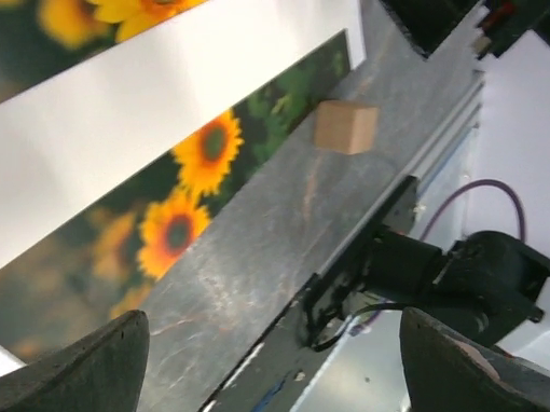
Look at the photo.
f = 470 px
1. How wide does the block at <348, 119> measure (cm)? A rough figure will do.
4cm
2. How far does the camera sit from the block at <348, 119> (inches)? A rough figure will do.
12in
